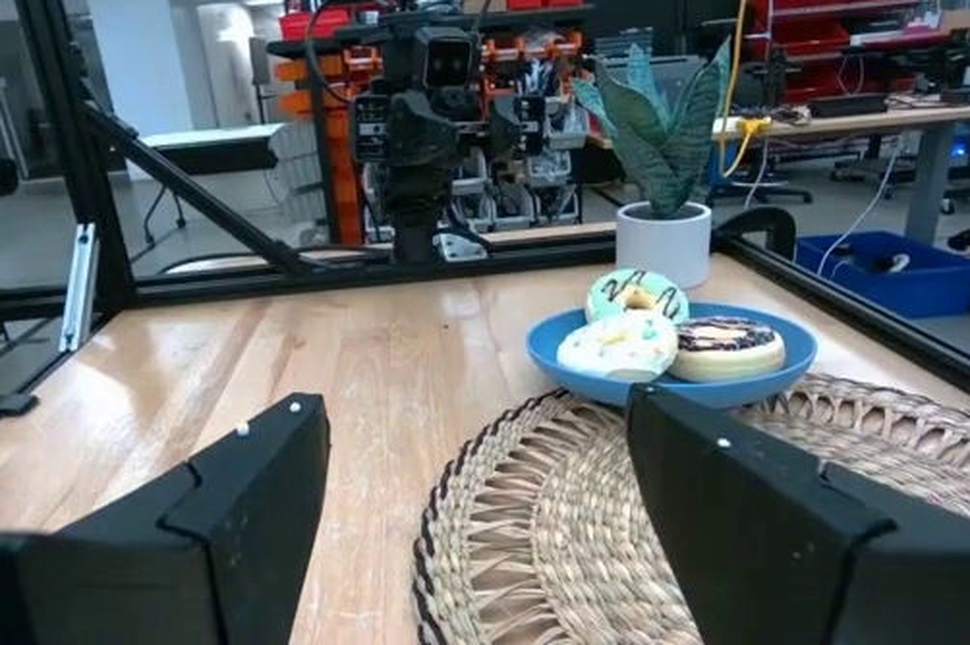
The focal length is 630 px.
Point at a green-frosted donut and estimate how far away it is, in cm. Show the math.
Position in the image: (630, 288)
Opposite edges: (590, 294), (685, 297)
Size in pixels = sqrt((685 - 590)^2 + (297 - 294)^2) = 95 px
Physical size: about 7.5 cm
Depth = focal length * physical size / size in pixels = 630 * 7.5 / 95 = 49.7 cm
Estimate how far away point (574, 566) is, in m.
0.30
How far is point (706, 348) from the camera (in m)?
0.43
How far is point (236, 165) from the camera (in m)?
4.52
